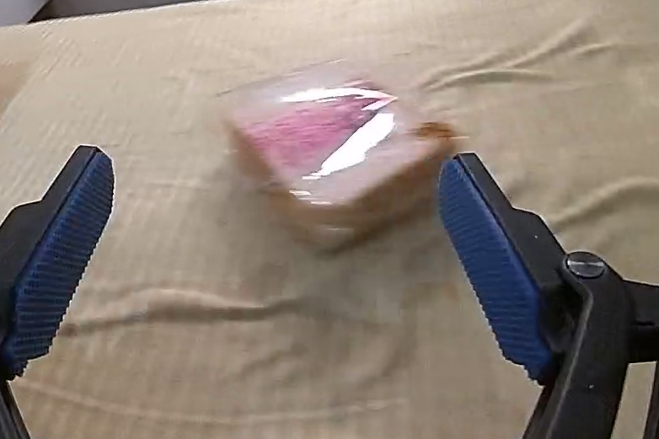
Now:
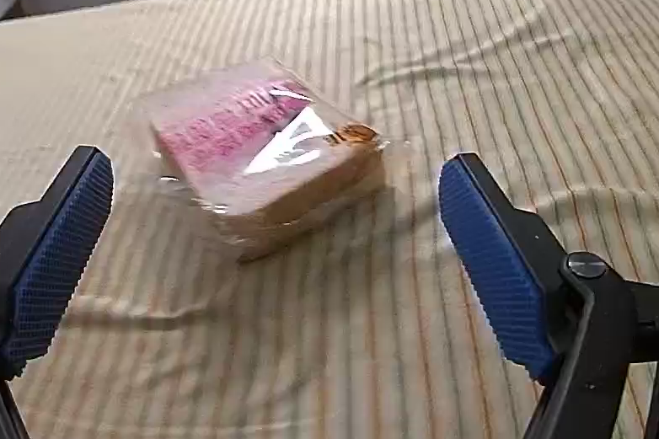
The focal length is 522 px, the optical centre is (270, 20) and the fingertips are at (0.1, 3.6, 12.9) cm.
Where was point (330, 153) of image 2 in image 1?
[412, 148]
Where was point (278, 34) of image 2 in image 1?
[340, 38]
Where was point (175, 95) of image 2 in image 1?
[254, 94]
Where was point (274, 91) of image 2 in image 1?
[352, 90]
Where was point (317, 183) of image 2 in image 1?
[401, 176]
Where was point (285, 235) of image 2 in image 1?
[373, 225]
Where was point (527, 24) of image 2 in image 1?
[574, 33]
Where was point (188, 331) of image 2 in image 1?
[277, 320]
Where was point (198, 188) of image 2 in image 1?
[288, 181]
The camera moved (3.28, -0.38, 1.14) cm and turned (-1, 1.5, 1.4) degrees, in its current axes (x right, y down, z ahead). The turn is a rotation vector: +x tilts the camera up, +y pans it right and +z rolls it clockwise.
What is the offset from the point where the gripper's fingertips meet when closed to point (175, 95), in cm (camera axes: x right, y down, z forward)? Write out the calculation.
Same point in image 1: (254, 94)
Lens distortion: small
Without the rotation = (254, 94) rotated by (1, -1.5, -1.4) degrees = (242, 85)
Disparity in x = 242 - 175 = 67 px
Pixels from centre = 242 - 270 = -28 px
Depth = (focal length * move right - pixels from centre * move ahead) / disparity = (522 * 3.28 - (-28) * 1.14) / 67 = (1712.16 - (-31.92)) / 67 = 1744.08 / 67 = 26.0 cm
Right of the camera = (x - centre x) * depth / focal length = (175 - 270) * 26.0 / 522 = -4.7 cm
Down from the camera = (y - centre y) * depth / focal length = (95 - 20) * 26.0 / 522 = 3.7 cm
Offset = (right, down, depth) - fingertips = (-4.7, 3.7, 26.0) - (0.1, 3.6, 12.9) = (-4.8, 0.1, 13.1) cm
Between the fingers? no
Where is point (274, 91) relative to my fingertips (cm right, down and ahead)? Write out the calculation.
Same point in image 1: (352, 90)
Lens distortion: small
Without the rotation = (352, 90) rotated by (1, -1.5, -1.4) degrees = (339, 79)
Disparity in x = 339 - 274 = 65 px
Pixels from centre = 339 - 270 = 69 px
Depth = (focal length * move right - pixels from centre * move ahead) / disparity = (522 * 3.28 - 69 * 1.14) / 65 = (1712.16 - 78.66) / 65 = 1633.5 / 65 = 25.1 cm
Right of the camera = (x - centre x) * depth / focal length = (274 - 270) * 25.1 / 522 = 0.2 cm
Down from the camera = (y - centre y) * depth / focal length = (91 - 20) * 25.1 / 522 = 3.4 cm
Offset = (right, down, depth) - fingertips = (0.2, 3.4, 25.1) - (0.1, 3.6, 12.9) = (0.1, -0.2, 12.2) cm
Between the fingers? no
